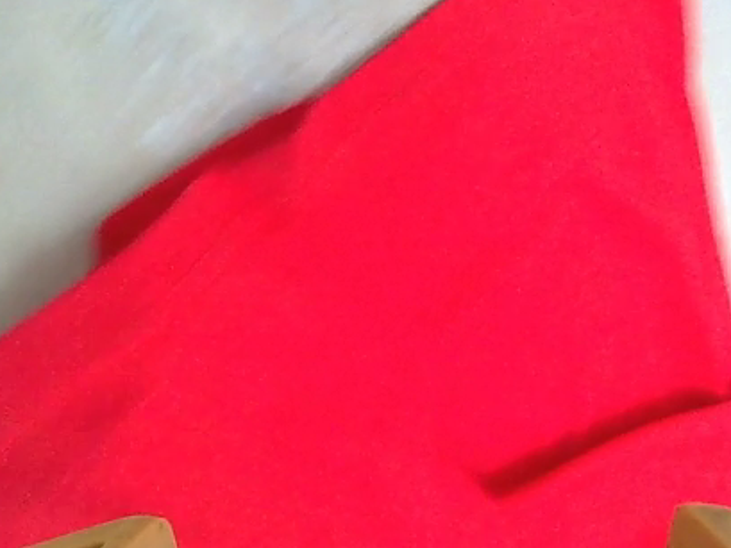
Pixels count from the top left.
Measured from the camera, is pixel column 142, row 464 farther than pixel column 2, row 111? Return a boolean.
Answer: True
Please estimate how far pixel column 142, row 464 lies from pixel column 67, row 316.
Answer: About 0.044 m
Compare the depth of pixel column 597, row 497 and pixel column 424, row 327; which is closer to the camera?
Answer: Pixel column 424, row 327
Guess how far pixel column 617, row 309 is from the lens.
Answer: About 0.306 m
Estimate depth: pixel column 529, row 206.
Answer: About 0.259 m
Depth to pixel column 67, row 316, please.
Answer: About 0.162 m
